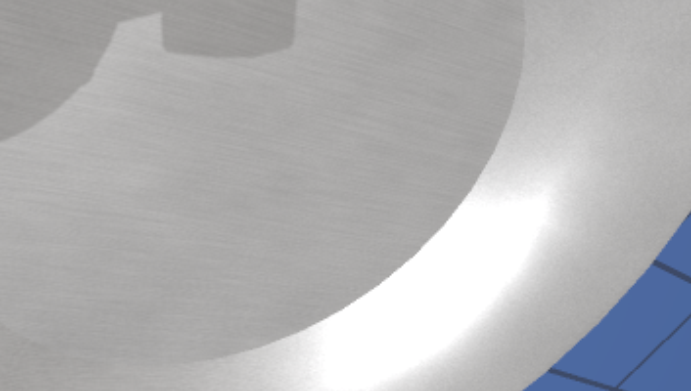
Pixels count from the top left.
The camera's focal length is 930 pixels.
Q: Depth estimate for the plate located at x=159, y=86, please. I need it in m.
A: Close to 0.167 m.
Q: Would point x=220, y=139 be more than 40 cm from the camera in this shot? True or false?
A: false
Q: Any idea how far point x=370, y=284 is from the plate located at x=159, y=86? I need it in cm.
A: My estimate is 8.6 cm.
